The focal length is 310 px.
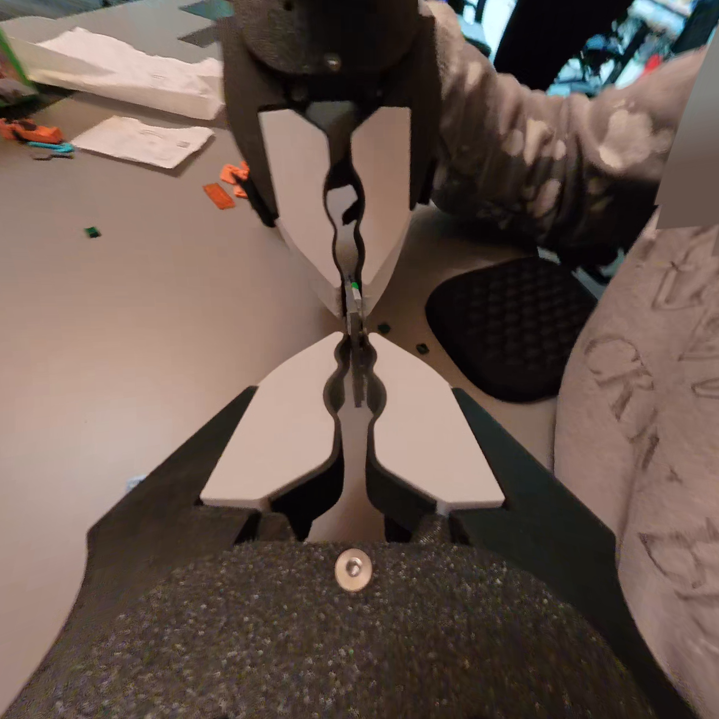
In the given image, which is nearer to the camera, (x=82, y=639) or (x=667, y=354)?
(x=82, y=639)

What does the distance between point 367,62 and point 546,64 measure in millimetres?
1017

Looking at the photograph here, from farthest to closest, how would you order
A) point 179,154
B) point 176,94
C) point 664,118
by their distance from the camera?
1. point 176,94
2. point 179,154
3. point 664,118

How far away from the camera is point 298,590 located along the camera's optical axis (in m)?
0.05

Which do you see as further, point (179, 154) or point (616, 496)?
point (179, 154)

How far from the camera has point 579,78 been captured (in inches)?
119.00

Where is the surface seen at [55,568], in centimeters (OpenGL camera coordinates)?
(-13.8, -9.5, -13.9)

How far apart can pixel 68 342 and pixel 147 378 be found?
0.06m

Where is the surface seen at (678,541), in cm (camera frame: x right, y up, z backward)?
(14.0, -8.0, -13.5)

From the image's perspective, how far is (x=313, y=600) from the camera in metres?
0.05

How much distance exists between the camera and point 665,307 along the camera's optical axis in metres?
0.18

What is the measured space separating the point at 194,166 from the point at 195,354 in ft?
0.79

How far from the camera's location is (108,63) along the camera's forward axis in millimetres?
393

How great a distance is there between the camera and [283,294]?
251 mm

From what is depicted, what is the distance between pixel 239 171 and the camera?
0.31m

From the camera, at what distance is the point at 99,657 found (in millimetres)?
40

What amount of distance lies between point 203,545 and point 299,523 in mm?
22

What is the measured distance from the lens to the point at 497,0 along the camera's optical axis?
290.3cm

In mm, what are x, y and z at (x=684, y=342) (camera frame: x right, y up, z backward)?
(175, 9, -166)

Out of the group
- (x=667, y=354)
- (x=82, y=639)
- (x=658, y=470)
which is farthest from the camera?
(x=667, y=354)

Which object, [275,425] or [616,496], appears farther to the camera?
[616,496]

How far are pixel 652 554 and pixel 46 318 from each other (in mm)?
365

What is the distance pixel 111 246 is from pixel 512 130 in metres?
0.34
